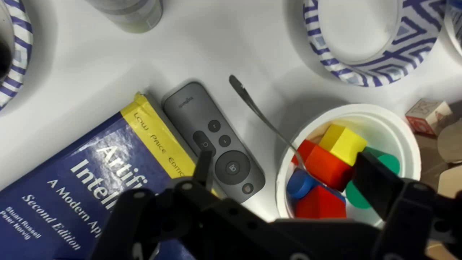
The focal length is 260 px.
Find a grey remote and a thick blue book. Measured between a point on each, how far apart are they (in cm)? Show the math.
Grey remote: pixel (187, 108), depth ≈ 26.7 cm
Thick blue book: pixel (100, 181), depth ≈ 22.7 cm
Gap in the image plane ≈ 9.4 cm
Depth gap = 26.7 - 22.7 = 4.0 cm
Total distance = sqrt(gap in the image plane^2 + depth gap^2) = sqrt(9.4^2 + 4.0^2) = 10.2 cm
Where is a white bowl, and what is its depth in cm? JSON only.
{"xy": [411, 151], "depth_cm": 26.1}
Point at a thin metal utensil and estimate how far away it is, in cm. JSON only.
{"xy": [265, 120], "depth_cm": 29.0}
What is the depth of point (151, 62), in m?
0.258
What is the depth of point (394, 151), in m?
0.270
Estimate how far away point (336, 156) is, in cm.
25.7
